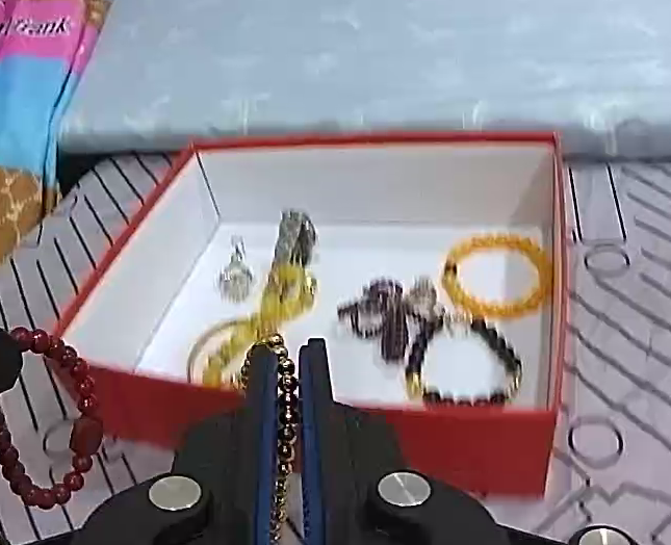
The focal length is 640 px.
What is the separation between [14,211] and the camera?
503mm

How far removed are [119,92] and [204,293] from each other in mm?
263

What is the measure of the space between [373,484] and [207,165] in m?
0.35

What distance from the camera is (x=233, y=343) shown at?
350 millimetres

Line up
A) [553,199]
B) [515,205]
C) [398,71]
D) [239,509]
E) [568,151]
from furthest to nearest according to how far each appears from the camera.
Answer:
[398,71] → [568,151] → [515,205] → [553,199] → [239,509]

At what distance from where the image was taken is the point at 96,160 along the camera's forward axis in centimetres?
53.6

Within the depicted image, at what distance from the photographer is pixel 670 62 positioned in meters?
0.42

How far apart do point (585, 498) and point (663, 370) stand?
0.261 ft

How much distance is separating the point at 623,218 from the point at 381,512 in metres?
0.34

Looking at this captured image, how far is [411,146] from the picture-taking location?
0.36 meters

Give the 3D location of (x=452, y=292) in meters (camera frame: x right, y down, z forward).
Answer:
(0.063, 0.012, 0.348)

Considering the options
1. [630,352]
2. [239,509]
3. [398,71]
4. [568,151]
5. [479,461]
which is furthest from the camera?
[398,71]

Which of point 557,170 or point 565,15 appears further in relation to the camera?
point 565,15

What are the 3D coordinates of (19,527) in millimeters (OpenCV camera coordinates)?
(-155, 133, 279)

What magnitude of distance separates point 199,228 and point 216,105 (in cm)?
12.7

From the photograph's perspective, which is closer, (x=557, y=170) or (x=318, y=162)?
(x=557, y=170)

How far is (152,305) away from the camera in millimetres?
368

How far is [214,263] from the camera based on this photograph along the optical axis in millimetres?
409

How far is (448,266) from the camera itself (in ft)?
1.19

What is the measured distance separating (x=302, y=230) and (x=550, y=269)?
0.474 feet

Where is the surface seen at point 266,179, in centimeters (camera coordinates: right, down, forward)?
(-4.3, -5.9, 40.5)

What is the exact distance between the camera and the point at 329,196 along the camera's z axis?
0.40 meters

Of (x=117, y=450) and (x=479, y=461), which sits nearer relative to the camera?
(x=479, y=461)
